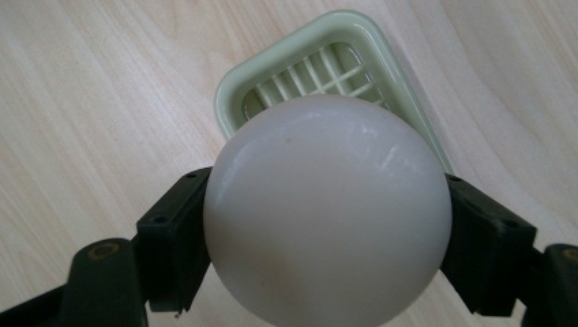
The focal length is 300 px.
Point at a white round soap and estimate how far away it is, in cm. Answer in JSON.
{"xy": [327, 207], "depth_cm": 7.2}
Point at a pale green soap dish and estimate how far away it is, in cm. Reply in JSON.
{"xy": [331, 59], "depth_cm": 13.8}
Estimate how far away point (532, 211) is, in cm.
15.8
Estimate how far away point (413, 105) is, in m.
0.128
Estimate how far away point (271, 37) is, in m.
0.163
